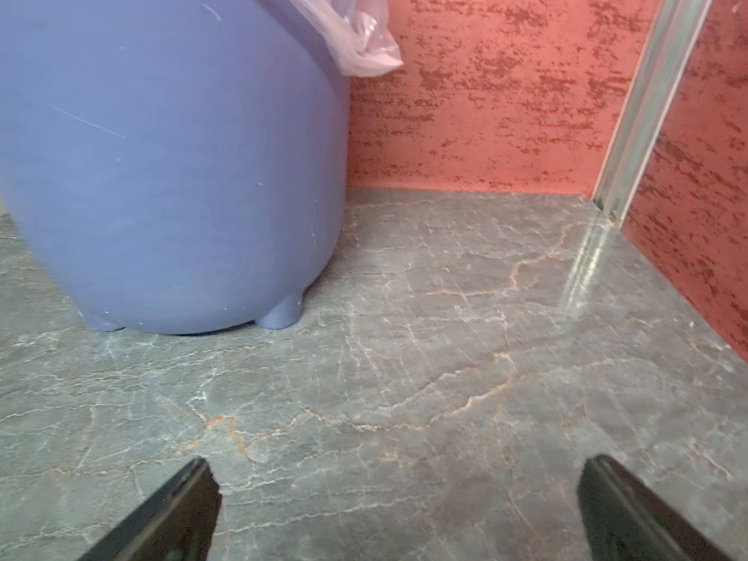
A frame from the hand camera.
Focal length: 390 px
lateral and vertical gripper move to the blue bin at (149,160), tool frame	left: 11.2 cm and up: 4.8 cm
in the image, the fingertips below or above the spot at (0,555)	above
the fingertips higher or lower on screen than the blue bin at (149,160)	lower
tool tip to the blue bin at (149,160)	16.5 cm
